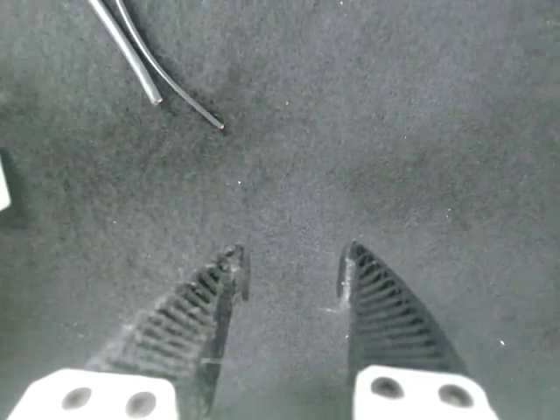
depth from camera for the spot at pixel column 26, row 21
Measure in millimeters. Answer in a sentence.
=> The z-distance from the camera to the spot at pixel column 26, row 21 is 154 millimeters.
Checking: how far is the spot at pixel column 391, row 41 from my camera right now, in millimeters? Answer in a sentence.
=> The range from the camera to the spot at pixel column 391, row 41 is 158 millimeters.
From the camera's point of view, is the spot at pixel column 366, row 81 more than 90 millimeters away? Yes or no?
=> Yes.
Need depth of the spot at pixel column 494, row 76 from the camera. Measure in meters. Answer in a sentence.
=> The spot at pixel column 494, row 76 sits 0.162 meters from the camera.
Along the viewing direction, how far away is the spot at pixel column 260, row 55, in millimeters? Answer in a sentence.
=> The estimated depth of the spot at pixel column 260, row 55 from the camera is 158 millimeters.
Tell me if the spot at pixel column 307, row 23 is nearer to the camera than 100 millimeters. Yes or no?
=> No.
